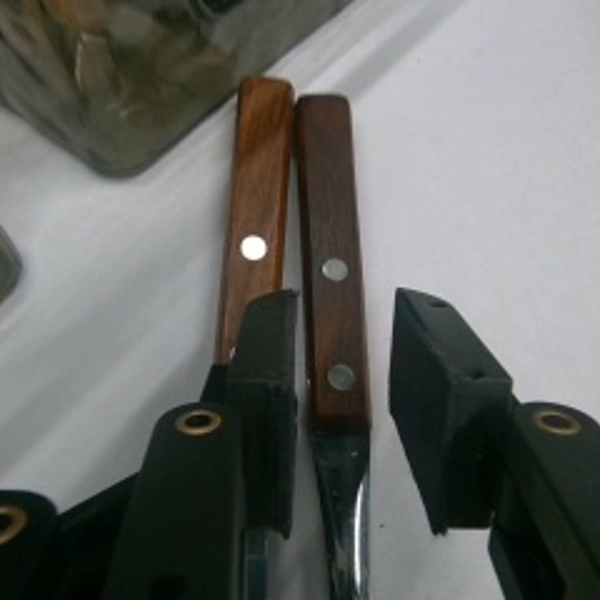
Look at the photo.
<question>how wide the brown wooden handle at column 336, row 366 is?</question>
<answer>13 millimetres.</answer>
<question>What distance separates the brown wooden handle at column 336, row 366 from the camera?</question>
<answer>118 millimetres.</answer>
